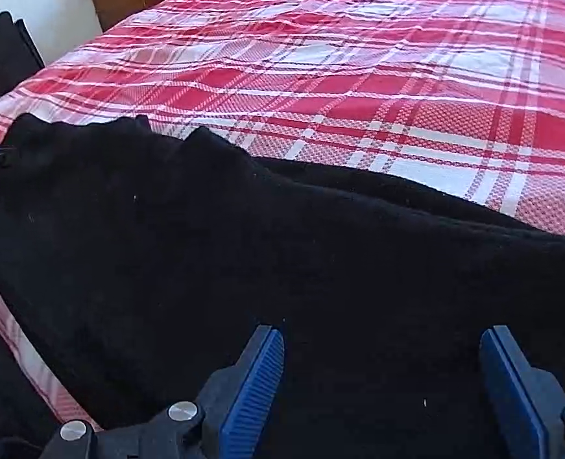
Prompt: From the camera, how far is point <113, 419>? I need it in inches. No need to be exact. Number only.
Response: 5

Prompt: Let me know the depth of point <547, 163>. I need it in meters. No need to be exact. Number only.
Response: 0.16

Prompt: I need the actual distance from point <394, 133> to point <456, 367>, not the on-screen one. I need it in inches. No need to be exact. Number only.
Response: 6

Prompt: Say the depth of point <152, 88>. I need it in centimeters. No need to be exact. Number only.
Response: 38

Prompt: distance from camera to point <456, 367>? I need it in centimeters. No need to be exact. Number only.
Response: 11

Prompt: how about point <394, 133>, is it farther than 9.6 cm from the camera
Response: Yes.

